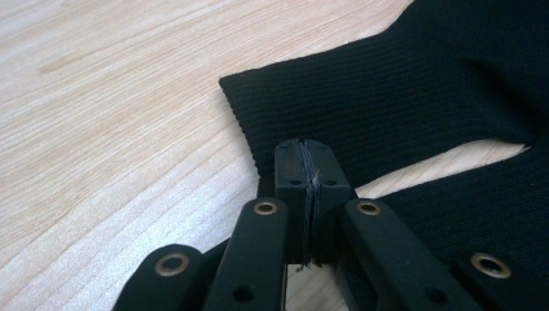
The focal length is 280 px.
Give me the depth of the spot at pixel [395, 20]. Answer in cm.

Approx. 16.3 centimetres.

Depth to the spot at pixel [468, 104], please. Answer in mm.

Approx. 115 millimetres.

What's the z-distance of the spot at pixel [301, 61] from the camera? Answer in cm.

Approx. 13.8 centimetres.

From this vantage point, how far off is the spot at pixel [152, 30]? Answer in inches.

Approx. 6.6 inches.

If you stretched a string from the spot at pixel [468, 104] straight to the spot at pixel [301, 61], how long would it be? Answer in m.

Approx. 0.075 metres.

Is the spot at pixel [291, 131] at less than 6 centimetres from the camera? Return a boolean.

False

